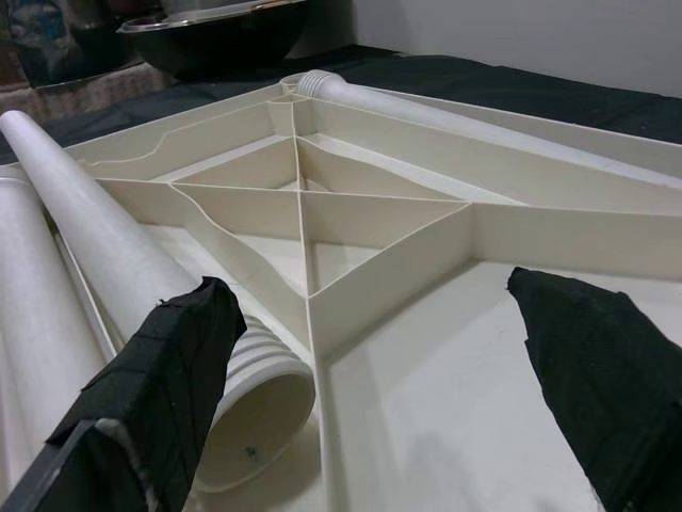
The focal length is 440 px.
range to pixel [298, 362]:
13.8 centimetres
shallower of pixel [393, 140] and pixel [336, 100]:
Pixel [393, 140]
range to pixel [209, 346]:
8.5 centimetres
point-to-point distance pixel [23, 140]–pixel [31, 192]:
6.9 centimetres
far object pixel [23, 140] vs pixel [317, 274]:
Pixel [23, 140]
